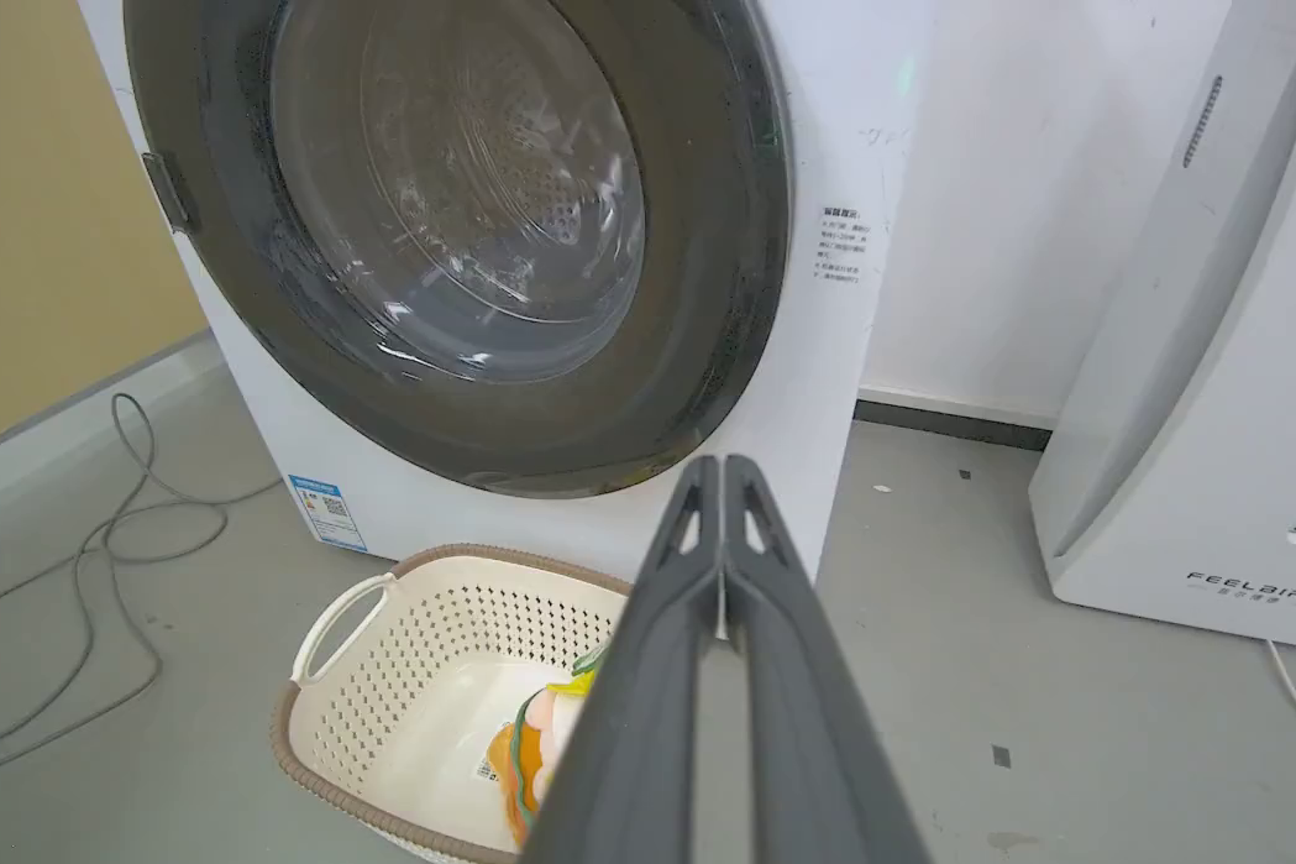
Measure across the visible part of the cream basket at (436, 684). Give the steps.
Real size ≈ 24.6 cm
Opposite edges: (375, 830), (495, 549)
Size in pixels = √((495 - 375)² + (830 - 549)²) = 306 px
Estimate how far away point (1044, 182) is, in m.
0.778
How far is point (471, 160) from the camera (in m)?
0.460
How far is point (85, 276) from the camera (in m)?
0.905
